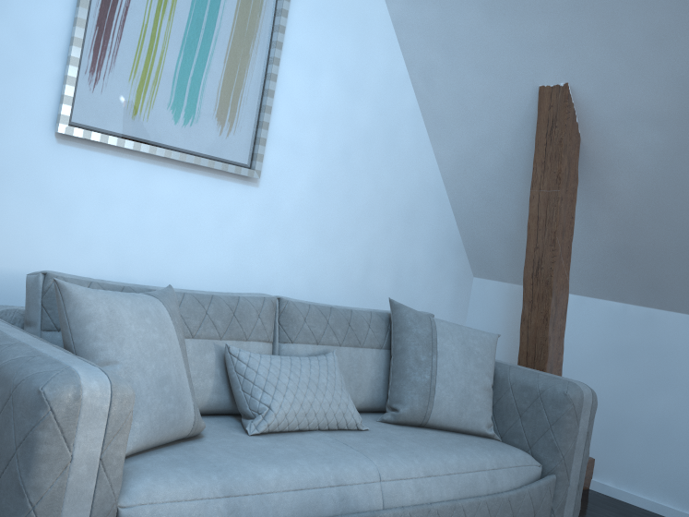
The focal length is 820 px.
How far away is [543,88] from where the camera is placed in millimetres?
3757

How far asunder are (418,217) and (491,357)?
4.02 feet

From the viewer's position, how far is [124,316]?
7.34ft

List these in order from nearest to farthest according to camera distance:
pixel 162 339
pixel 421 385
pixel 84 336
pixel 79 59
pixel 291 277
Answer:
pixel 84 336, pixel 162 339, pixel 79 59, pixel 421 385, pixel 291 277

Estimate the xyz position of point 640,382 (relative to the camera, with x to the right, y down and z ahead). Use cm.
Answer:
(145, 61, 411)

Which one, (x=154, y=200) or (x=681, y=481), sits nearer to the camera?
(x=154, y=200)

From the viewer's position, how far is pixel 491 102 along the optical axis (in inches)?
158

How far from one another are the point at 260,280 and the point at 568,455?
4.93 feet

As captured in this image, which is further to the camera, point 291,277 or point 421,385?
point 291,277

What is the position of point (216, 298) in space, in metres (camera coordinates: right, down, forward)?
(-0.45, 0.14, 2.83)

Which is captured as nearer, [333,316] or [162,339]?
[162,339]

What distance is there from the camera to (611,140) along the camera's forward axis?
145 inches

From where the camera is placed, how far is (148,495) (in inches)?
79.0

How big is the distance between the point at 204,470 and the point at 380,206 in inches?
89.8

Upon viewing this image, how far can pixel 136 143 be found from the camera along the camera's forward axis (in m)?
3.17

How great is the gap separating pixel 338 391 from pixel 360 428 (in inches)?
6.4

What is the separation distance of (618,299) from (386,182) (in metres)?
1.31

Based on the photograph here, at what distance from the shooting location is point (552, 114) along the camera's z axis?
3.73 metres

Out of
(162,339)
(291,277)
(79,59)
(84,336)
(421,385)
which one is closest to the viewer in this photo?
(84,336)

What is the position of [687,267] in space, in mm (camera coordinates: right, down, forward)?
(1562, 39, 3830)

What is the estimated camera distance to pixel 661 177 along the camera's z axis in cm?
364

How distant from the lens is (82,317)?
216 cm

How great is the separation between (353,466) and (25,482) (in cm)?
111
